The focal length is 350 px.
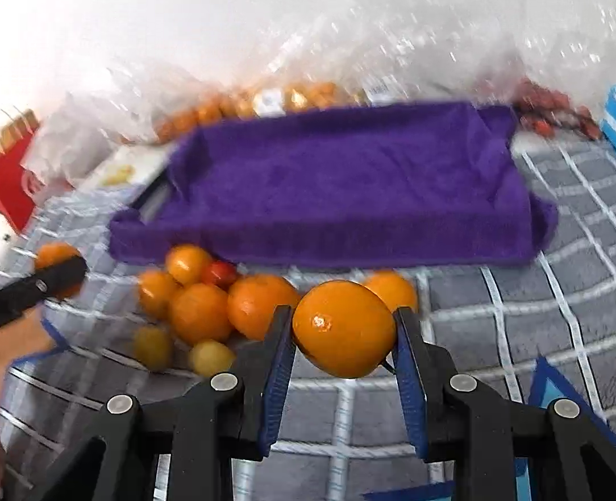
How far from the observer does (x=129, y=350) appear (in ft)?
0.69

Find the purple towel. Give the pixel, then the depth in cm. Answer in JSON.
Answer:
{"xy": [349, 187], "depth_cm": 29.5}

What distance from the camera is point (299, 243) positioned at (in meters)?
0.23

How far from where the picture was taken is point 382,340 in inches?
4.03

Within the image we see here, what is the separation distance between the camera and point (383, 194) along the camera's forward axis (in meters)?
0.28

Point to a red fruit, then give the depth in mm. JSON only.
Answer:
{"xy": [218, 274], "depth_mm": 228}

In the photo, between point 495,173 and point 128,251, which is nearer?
point 495,173

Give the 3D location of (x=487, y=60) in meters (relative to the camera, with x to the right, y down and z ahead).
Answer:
(0.193, -0.207, 0.305)

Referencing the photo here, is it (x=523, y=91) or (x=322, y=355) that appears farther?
(x=523, y=91)

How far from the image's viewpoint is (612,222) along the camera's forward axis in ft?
0.62

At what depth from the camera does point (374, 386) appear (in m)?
0.16

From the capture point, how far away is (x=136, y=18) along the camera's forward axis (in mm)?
497

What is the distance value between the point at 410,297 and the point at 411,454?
81 millimetres

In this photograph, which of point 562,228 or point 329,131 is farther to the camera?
point 329,131

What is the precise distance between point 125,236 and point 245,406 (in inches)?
9.61

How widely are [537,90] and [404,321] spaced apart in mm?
399

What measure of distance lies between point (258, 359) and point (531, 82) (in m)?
0.45

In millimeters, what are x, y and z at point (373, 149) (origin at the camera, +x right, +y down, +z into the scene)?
(65, -102, 338)

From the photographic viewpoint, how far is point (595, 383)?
12.2 centimetres
